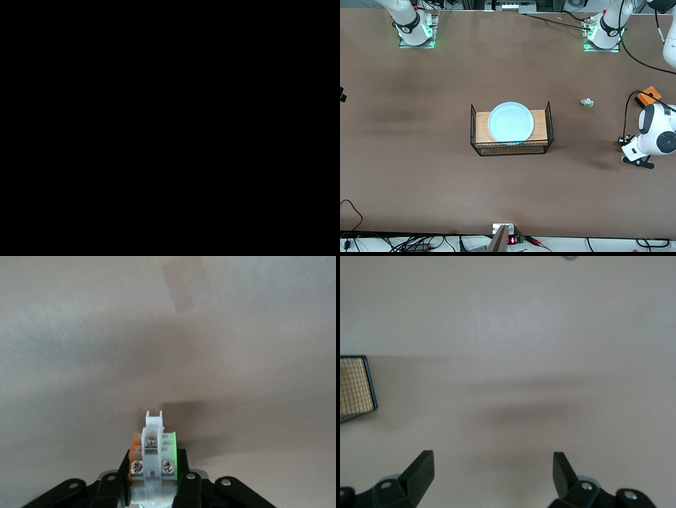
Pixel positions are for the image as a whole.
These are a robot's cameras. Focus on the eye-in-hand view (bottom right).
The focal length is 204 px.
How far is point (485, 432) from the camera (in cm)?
59.0
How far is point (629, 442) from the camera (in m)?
0.583
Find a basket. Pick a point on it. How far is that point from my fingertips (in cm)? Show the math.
Where the fingertips would meet: pixel (496, 456), depth ≈ 16.4 cm
Basket: pixel (355, 388), depth ≈ 55.0 cm
Ahead = object depth - fingertip depth = 55.0 - 16.4 = 38.6 cm
Right of the fingertips ≈ -40.8 cm
Down from the fingertips ≈ -4.6 cm
Total distance = √(ahead² + right² + down²) = √(38.6² + (-40.8)² + (-4.6)²) = 56.4 cm
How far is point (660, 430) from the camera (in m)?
0.574
